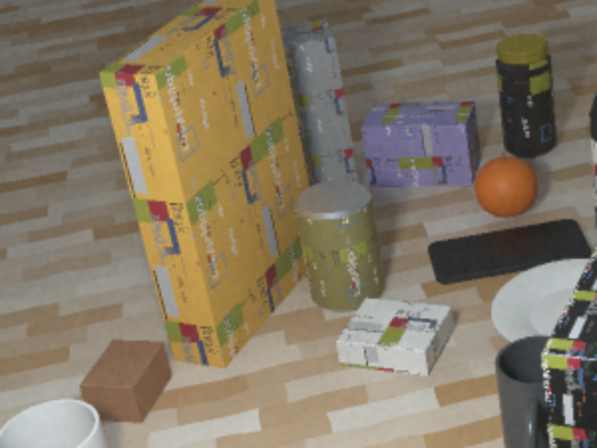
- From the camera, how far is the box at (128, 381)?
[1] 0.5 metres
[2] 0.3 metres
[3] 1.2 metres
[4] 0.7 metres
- [3] 1.2 metres
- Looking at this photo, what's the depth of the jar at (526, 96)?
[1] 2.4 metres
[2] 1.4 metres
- [2] 1.4 metres
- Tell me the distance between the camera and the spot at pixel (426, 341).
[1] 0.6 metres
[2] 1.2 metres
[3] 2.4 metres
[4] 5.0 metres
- [2] 1.2 metres
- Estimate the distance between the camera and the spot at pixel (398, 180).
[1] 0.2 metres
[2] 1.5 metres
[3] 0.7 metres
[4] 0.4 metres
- [2] 1.5 metres
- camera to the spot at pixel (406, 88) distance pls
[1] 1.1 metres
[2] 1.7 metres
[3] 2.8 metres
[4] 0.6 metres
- [2] 1.7 metres
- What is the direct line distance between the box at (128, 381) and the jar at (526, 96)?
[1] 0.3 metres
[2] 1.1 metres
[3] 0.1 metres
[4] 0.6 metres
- [4] 0.6 metres
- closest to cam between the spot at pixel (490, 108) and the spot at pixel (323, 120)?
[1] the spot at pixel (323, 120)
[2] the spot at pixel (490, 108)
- [1] the spot at pixel (323, 120)
